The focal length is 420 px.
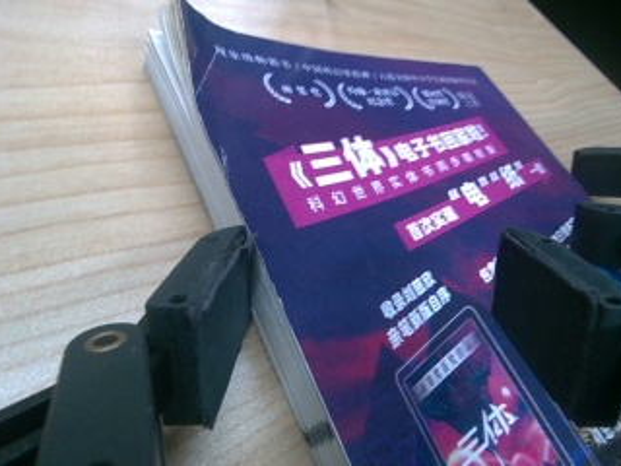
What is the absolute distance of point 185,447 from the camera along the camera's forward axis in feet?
0.29

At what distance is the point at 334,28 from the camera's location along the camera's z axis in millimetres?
216

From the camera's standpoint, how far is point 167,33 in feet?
0.46

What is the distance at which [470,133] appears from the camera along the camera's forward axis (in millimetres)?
190

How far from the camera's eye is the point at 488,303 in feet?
0.43

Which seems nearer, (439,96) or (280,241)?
(280,241)

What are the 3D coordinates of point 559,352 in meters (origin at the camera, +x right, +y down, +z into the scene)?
(0.045, 0.021, 0.073)

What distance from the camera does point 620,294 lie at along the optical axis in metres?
0.07

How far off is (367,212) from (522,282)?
0.06m

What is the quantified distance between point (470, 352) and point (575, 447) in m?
0.04

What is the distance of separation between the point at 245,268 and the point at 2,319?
52 millimetres

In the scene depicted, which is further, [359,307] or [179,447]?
[359,307]

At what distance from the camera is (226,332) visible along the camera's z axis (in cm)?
7.8

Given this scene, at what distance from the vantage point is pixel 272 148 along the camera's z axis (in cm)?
13.3

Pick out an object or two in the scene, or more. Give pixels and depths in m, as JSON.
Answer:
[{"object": "book", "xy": [373, 164], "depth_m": 0.148}]

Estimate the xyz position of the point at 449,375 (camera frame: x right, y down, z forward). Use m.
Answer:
(0.037, 0.038, 0.111)

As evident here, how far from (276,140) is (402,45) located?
0.462ft

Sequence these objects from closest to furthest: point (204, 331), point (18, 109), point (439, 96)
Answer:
1. point (204, 331)
2. point (18, 109)
3. point (439, 96)
